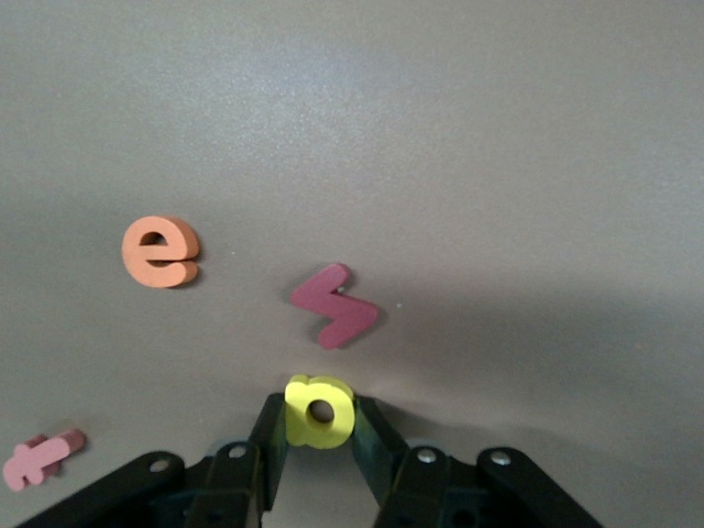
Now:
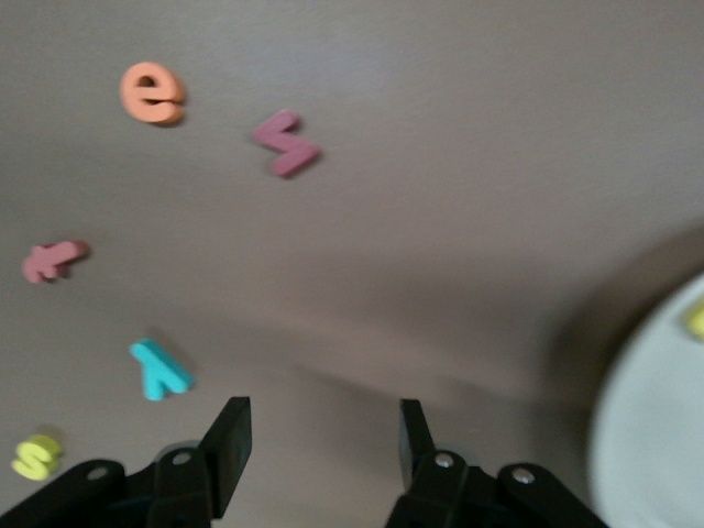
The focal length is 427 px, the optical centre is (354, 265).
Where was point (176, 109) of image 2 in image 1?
[192, 267]
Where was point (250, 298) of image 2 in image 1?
[296, 498]
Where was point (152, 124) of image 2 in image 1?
[162, 289]
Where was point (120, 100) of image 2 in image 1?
[122, 262]
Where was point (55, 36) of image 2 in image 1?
[44, 189]
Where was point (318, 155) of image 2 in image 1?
[378, 319]
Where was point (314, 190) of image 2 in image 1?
[374, 359]
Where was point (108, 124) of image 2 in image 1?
[108, 288]
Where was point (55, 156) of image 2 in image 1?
[44, 329]
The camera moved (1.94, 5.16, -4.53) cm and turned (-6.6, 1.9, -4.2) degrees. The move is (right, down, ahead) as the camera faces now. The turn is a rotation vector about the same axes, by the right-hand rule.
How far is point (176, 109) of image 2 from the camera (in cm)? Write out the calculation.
Same point in image 1: (192, 267)
Lens distortion: small
With the camera's turn undone = (192, 267) rotated by (6.6, -1.9, 4.2) degrees = (176, 205)
Shift in y = 205 - 109 = 96 px
Pixels from centre = 205 - 265 = -60 px
Depth = (focal length * move down - pixels from centre * move ahead) / shift = (427 * 5.16 - (-60) * (-4.53)) / 96 = (2203.32 - 271.8) / 96 = 1931.52 / 96 = 20.1 cm
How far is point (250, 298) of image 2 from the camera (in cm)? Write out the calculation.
Same point in image 1: (296, 498)
Lens distortion: small
With the camera's turn undone = (296, 498) rotated by (6.6, -1.9, 4.2) degrees = (271, 434)
Shift in y = 434 - 298 = 136 px
Pixels from centre = 434 - 265 = 169 px
Depth = (focal length * move down - pixels from centre * move ahead) / shift = (427 * 5.16 - 169 * (-4.53)) / 136 = (2203.32 - (-765.57)) / 136 = 2968.89 / 136 = 21.8 cm
